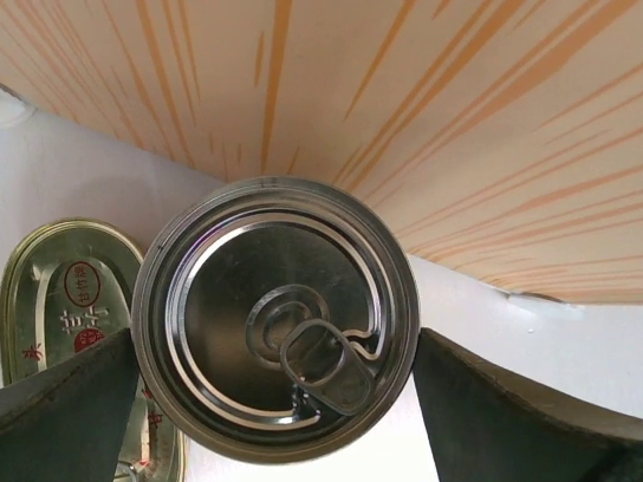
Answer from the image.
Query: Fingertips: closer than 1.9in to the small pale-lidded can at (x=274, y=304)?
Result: yep
